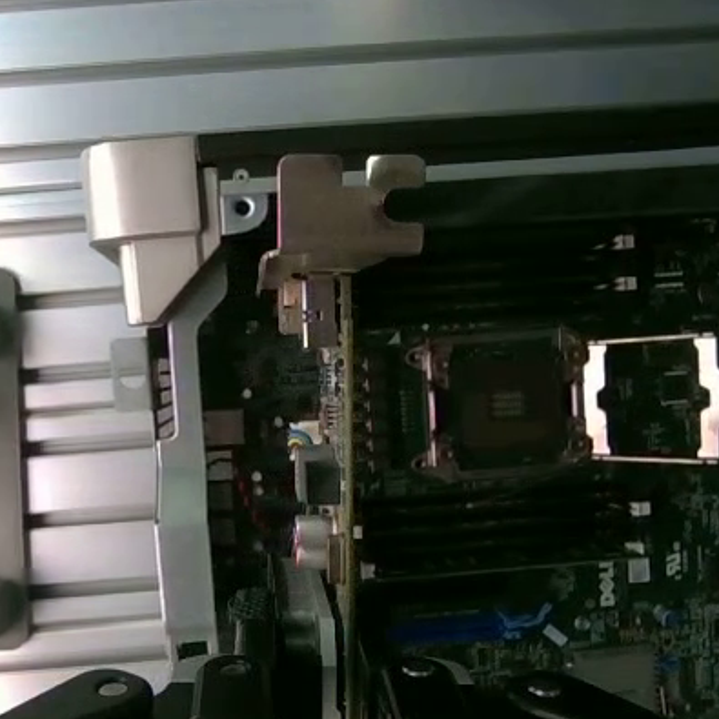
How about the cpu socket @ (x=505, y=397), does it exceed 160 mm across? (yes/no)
No
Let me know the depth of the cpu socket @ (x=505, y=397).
Around 373 mm.
